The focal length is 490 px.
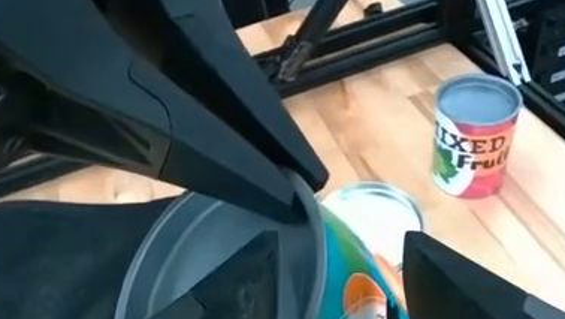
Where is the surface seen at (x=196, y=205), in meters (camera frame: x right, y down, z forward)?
(-0.024, 0.013, 0.138)

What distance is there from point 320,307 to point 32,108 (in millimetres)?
77

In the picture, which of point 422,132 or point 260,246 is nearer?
point 260,246

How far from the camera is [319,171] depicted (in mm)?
120

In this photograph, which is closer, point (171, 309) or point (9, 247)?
point (171, 309)

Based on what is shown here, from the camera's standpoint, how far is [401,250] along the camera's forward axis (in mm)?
278

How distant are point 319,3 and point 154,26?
0.405 metres

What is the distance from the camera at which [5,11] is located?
0.085m

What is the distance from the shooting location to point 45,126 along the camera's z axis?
0.395 ft

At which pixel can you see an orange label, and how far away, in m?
[335,303], 0.097 m

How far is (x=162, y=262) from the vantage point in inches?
5.36

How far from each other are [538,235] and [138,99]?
36.3 cm

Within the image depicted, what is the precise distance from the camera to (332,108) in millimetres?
521

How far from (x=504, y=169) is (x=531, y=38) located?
29.4 cm

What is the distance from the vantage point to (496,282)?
7.8 centimetres

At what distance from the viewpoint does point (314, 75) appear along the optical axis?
54.5 cm

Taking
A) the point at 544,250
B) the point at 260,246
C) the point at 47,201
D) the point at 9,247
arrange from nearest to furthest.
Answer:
the point at 260,246, the point at 544,250, the point at 9,247, the point at 47,201

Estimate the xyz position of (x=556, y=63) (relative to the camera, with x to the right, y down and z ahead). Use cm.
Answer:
(36.5, -12.7, 63.3)
